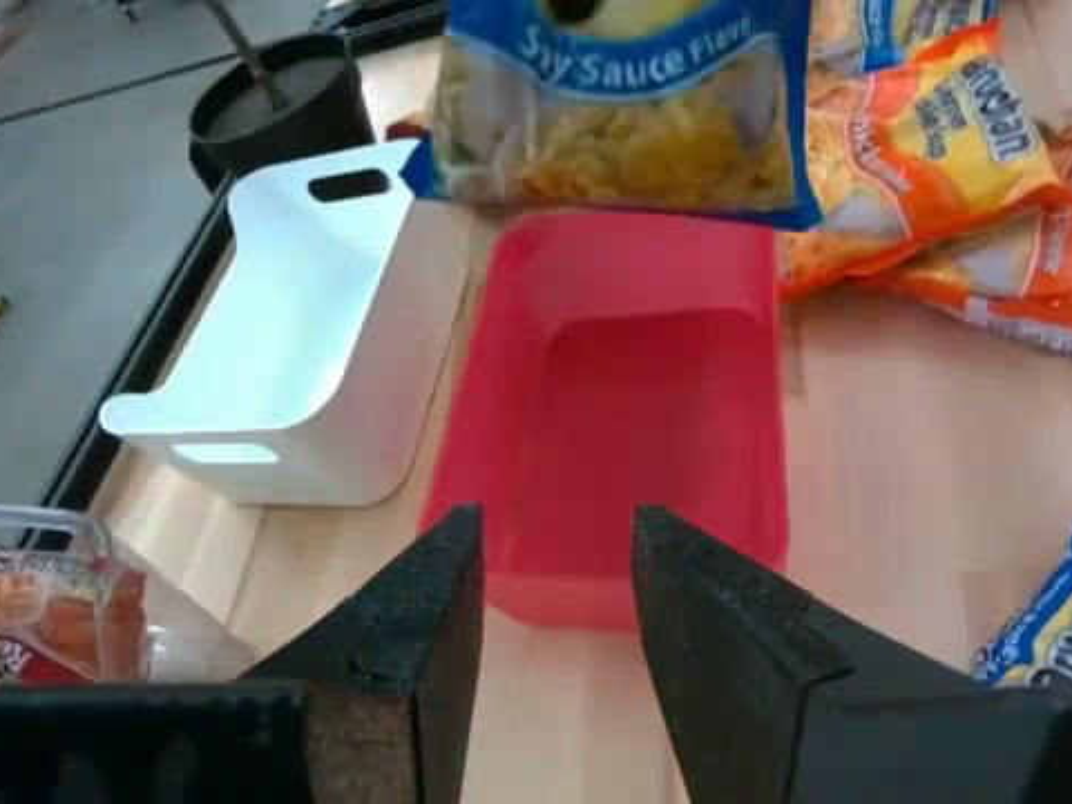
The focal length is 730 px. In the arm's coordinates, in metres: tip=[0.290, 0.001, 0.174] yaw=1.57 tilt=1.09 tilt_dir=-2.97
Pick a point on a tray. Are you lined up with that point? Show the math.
Tray: at (633, 425)
Going straight down, the gripper lands at: (694, 803)
Offset right in the image ≈ 0.001 m
Offset up in the image ≈ 0.157 m
Image right, in the arm's axes = (cos(yaw), sin(yaw)) = (cos(1.57), sin(1.57)) = (0.001, 1.000)
Image up, in the arm's axes = (-sin(yaw), cos(yaw)) = (-1.000, 0.001)
Move = offset right × image right + offset up × image up = 0.001 × (0.001, 1.000) + 0.157 × (-1.000, 0.001) = (-0.157, 0.001) m
Target = tip + move = (0.290, 0.001) + (-0.157, 0.001) = (0.133, 0.002) m
Length of the move = √((-0.157)² + 0.001²) = 0.157 m
Lined up (within 0.02 m)? 0.157 ≥ 0.02, so no
